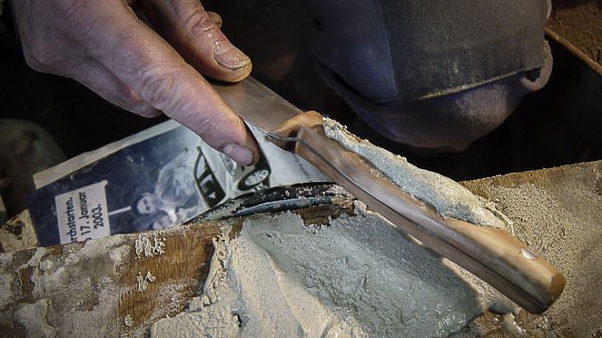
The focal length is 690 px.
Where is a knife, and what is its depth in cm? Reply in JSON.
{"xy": [401, 205], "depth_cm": 28.4}
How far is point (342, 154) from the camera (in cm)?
29.4
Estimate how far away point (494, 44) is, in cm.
37.6
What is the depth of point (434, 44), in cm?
37.2
